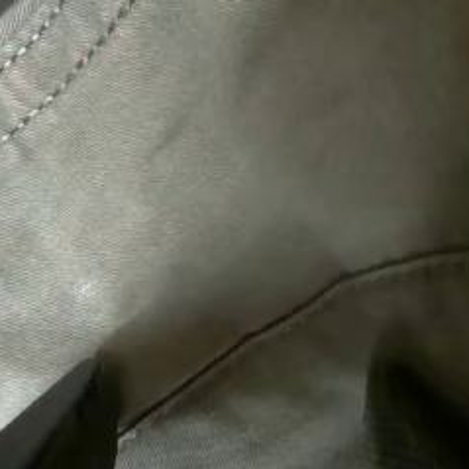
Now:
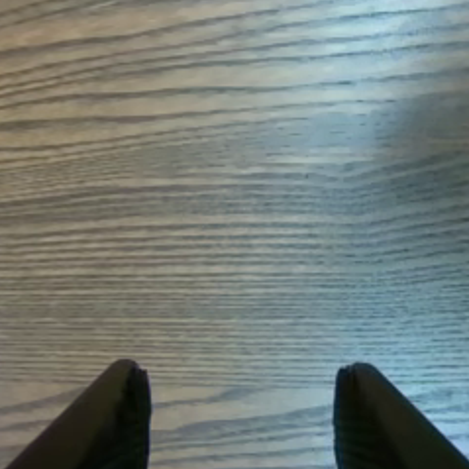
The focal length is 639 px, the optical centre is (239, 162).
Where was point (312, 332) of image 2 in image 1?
out of view
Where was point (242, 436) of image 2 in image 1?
out of view
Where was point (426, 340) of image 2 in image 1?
out of view
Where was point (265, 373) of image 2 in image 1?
out of view
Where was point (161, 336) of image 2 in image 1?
out of view
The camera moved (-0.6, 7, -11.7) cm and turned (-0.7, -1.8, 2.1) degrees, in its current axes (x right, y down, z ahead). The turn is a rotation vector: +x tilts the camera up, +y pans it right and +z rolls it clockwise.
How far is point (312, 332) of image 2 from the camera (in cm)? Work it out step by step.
Same point in image 1: out of view, so can't triangulate
Estimated depth ≈ 25.1 cm
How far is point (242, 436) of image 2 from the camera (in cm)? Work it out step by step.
Same point in image 1: out of view, so can't triangulate
Estimated depth ≈ 27.2 cm
